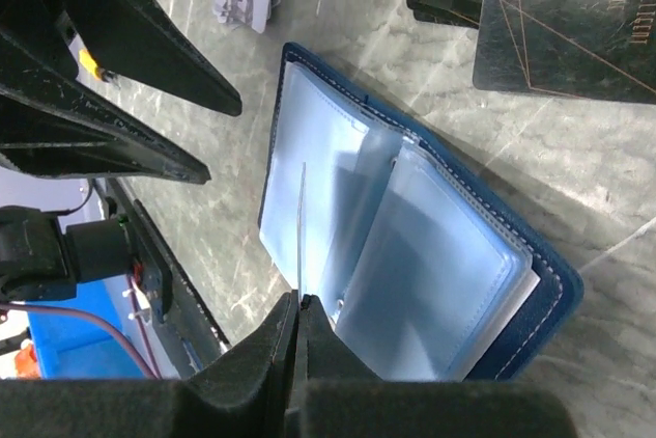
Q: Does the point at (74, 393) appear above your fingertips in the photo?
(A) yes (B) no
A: (B)
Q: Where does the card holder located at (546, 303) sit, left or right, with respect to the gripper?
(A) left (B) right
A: (B)
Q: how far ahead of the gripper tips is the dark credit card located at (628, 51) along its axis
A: 1.6 cm
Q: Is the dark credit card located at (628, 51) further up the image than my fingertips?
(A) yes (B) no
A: (A)
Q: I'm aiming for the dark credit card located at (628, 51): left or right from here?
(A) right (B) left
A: (A)
